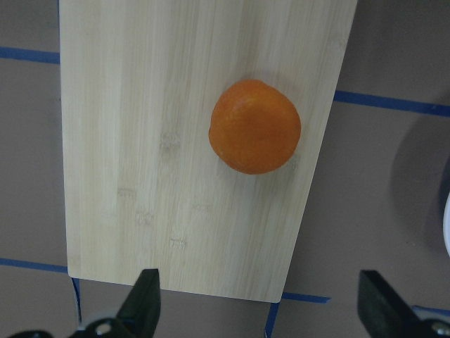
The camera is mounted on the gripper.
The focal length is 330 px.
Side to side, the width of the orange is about 6.9 centimeters.
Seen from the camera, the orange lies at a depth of 23.6 centimeters.
